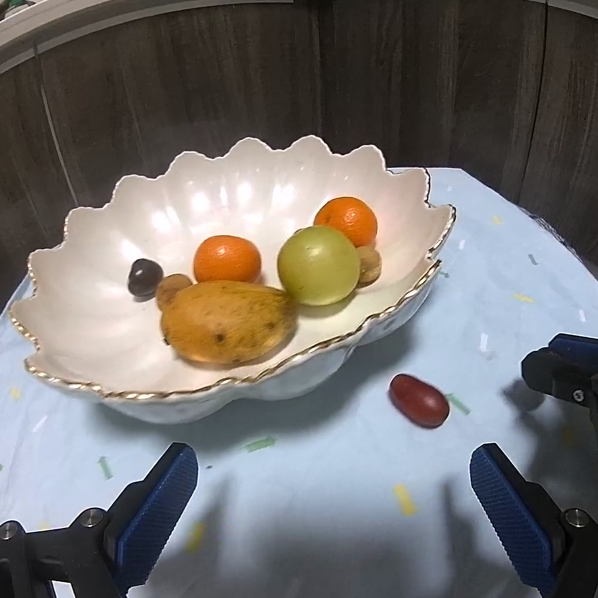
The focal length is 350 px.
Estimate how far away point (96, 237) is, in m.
0.222
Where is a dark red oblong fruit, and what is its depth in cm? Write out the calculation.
Pixel: (420, 402)
Endpoints: (408, 418), (428, 384)
Apparent span = sqrt((428 - 408)^2 + (418 - 384)^2) = 39 px
True span: about 1.9 cm
Distance = focal length * true span / apparent span = 350 * 1.9 / 39 = 17.1 cm
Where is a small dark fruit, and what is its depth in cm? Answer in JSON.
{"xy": [145, 272], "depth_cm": 21.3}
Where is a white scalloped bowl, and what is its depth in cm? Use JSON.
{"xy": [99, 343], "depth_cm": 18.3}
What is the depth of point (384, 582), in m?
0.116
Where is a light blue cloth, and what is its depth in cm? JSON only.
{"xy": [335, 558], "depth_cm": 12.4}
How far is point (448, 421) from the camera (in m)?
0.164
